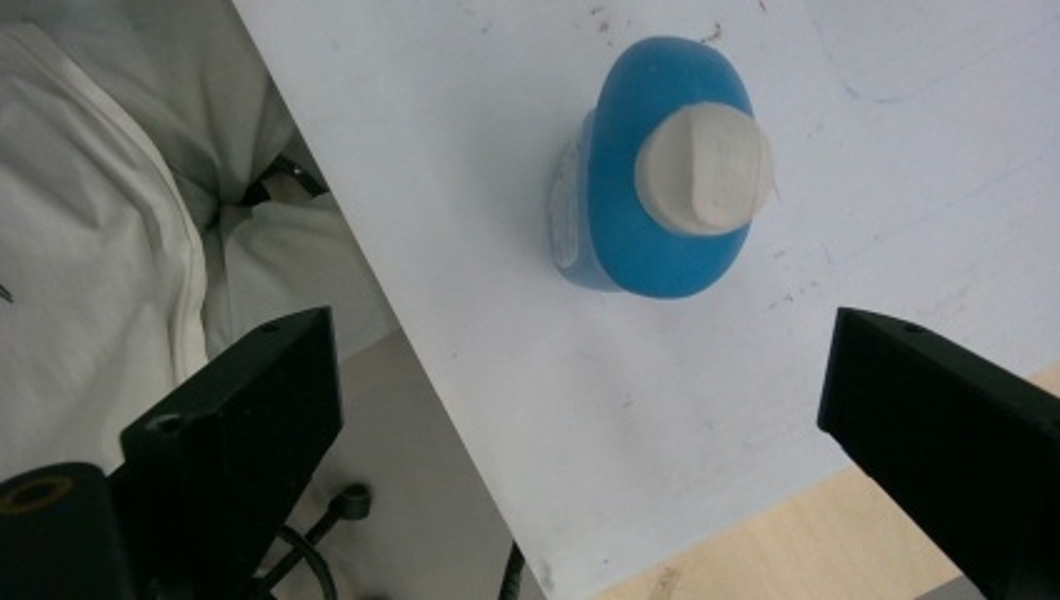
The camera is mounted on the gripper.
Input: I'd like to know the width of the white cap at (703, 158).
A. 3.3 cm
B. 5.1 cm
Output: A
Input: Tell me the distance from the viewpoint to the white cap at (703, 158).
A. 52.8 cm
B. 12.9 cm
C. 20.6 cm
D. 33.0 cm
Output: B
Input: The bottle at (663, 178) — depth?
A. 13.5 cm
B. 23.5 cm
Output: A
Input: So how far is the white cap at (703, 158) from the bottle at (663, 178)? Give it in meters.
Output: 0.011 m.
